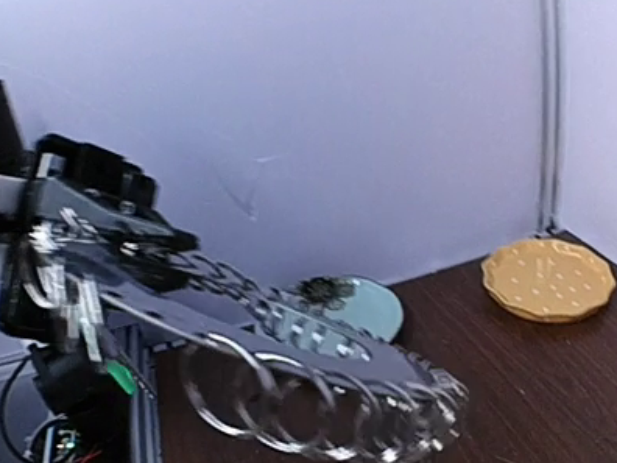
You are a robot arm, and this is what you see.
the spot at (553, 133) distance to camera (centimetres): 81.4
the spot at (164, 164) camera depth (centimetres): 69.3
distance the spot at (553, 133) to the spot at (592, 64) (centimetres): 15.2
